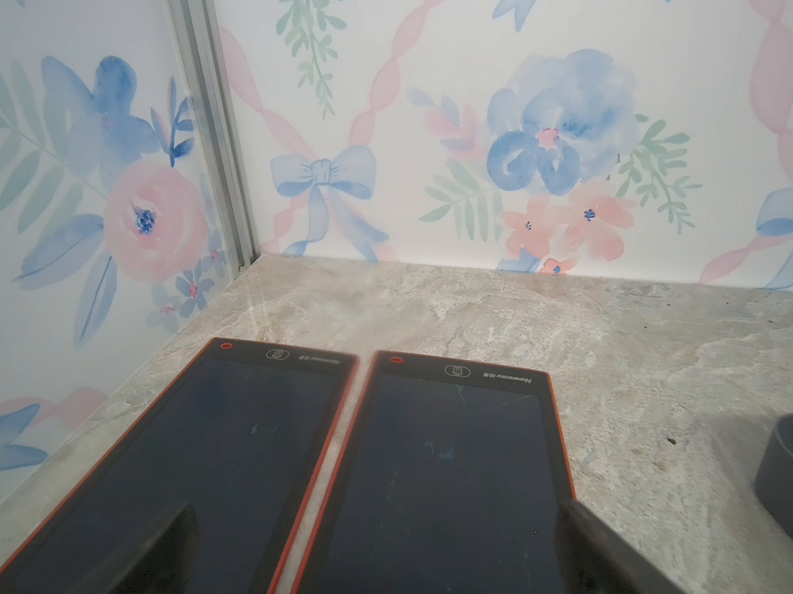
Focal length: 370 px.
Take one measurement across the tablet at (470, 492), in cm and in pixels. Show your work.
True span ≈ 14.4 cm
Edge pixels: (328, 492), (573, 492)
Span in pixels = 573 − 328 = 245 px
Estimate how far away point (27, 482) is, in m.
0.24
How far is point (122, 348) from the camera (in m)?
0.38
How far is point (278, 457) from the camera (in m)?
0.25
